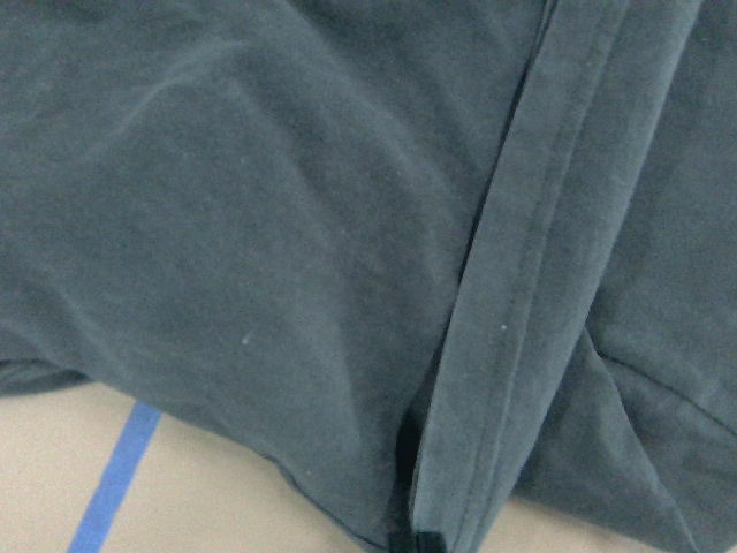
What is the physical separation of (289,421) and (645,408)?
115mm

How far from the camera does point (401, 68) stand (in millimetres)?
172

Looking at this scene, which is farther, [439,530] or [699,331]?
[699,331]

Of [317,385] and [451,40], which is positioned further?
[451,40]

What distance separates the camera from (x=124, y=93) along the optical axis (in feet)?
0.52

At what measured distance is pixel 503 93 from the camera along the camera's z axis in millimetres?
174

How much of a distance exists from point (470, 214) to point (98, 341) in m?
0.12

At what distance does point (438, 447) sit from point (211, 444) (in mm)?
75

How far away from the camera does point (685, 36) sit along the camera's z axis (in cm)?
17.4

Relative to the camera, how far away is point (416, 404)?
0.541 feet

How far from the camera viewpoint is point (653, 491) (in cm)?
16.7

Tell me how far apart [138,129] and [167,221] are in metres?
0.03

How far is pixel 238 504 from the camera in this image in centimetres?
17.4

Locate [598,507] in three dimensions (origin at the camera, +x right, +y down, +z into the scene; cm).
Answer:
(7.3, 7.4, 16.9)

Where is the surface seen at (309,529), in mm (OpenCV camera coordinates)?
(-20, 83, 174)

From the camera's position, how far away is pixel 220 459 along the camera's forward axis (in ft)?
0.57

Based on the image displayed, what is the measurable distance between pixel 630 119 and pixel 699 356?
0.08 metres

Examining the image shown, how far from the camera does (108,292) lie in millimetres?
140

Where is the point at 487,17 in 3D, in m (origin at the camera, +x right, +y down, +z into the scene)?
(0.039, -0.085, 0.176)

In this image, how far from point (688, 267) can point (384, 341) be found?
10.4 cm
